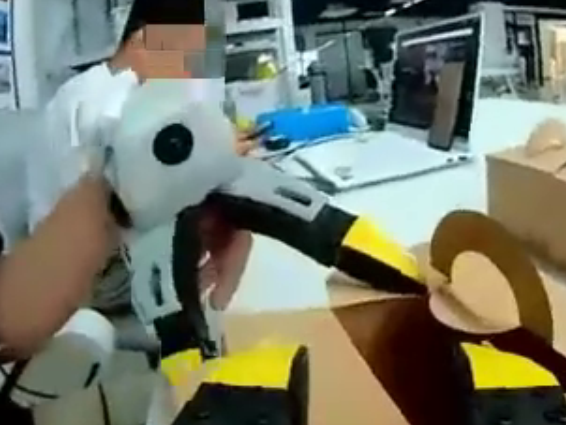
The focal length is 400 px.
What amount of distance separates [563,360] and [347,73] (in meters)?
6.048

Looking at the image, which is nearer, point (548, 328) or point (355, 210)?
point (548, 328)

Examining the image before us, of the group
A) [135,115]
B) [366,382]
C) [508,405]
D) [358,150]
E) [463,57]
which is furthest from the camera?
[358,150]

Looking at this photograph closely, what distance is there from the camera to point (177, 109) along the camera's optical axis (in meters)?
0.187

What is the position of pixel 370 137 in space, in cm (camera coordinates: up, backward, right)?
(17.5, -89.6, 20.2)

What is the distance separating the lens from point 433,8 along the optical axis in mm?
4941

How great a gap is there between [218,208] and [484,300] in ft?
0.509

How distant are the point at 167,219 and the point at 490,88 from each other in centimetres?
543.0

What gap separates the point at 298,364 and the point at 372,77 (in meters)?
6.000

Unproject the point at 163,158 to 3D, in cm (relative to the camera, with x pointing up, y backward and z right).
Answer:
(2.6, -19.6, -6.2)

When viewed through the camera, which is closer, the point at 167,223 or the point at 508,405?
the point at 508,405

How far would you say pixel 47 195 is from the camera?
0.750 metres

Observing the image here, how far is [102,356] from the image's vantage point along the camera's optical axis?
0.469 m

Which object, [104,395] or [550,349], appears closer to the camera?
[550,349]

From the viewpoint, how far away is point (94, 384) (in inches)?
15.85

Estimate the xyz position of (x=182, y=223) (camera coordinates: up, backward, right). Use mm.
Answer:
(-7, -220, -57)

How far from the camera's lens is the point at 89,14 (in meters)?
2.504

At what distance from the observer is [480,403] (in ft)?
0.242

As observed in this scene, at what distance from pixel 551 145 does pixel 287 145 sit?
77.9 centimetres

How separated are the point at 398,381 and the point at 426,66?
74.9 cm

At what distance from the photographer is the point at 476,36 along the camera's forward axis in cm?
55.1

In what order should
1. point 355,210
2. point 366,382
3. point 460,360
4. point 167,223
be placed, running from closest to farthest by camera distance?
point 460,360, point 366,382, point 167,223, point 355,210

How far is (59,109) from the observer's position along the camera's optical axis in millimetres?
727
